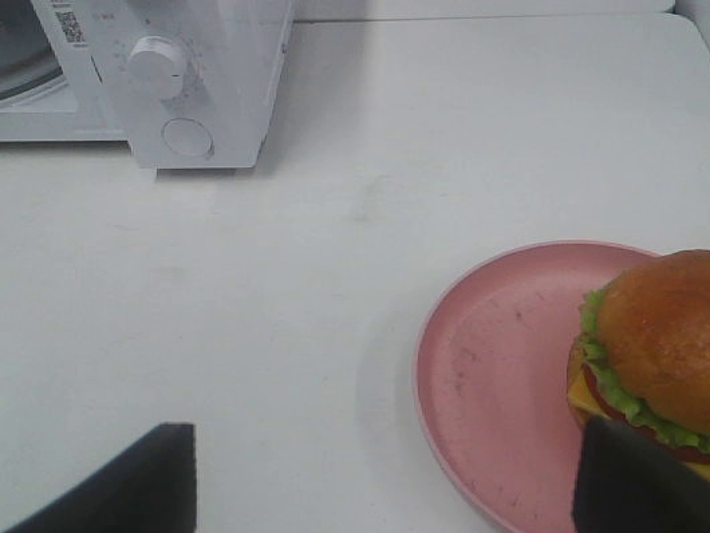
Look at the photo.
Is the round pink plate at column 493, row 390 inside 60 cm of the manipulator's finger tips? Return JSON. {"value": true}
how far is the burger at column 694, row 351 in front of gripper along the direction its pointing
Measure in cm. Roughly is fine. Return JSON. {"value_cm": 17}
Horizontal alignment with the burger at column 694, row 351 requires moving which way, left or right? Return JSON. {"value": "right"}
